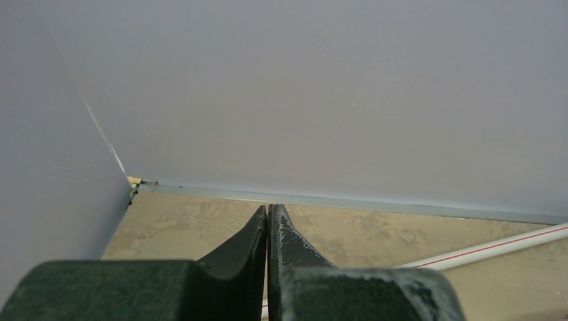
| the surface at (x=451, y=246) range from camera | 555 millimetres. |
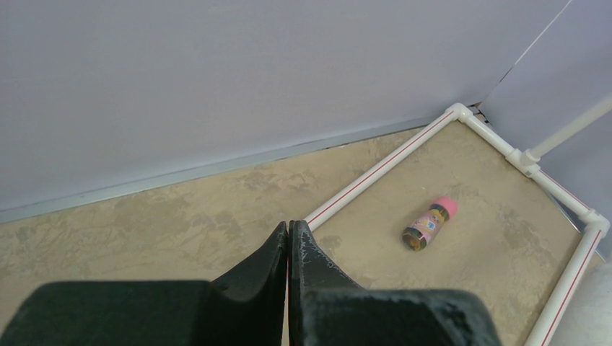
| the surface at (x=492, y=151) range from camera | 723 millimetres. |
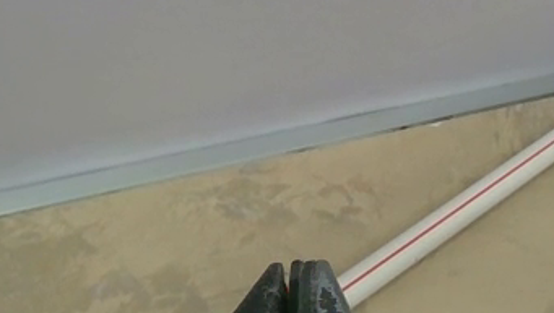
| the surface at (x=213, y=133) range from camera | 597 millimetres. |
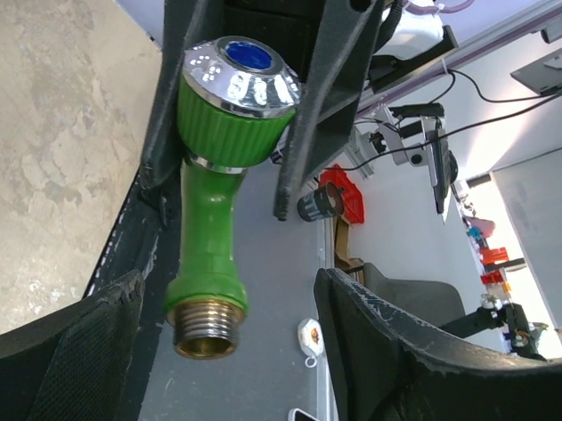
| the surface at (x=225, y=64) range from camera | 114 millimetres. |
